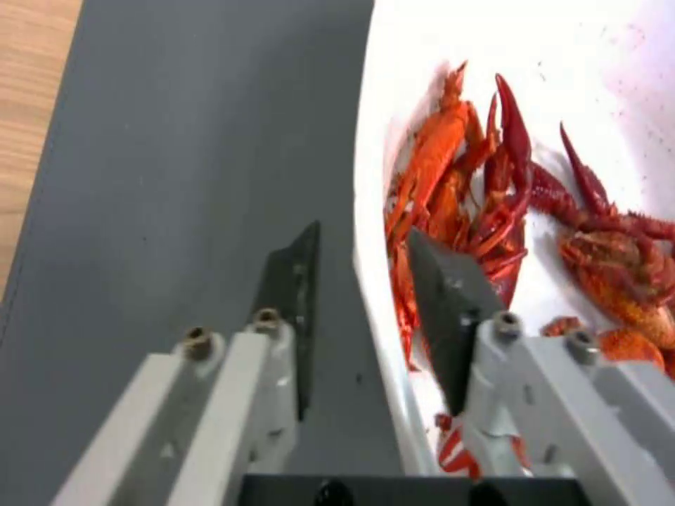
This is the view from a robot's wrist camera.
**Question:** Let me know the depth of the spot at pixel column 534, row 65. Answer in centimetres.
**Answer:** about 18.9 cm

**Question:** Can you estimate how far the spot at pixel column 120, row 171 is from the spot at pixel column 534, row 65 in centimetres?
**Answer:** about 22.0 cm

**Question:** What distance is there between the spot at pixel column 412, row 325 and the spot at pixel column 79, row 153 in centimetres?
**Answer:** about 16.8 cm

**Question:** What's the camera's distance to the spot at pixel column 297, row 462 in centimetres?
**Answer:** about 14.7 cm

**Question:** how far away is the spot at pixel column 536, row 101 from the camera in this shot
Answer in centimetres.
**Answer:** about 19.2 cm

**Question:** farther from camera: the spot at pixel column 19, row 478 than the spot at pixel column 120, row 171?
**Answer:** no

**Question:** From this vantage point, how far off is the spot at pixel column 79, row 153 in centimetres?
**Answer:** about 15.9 cm

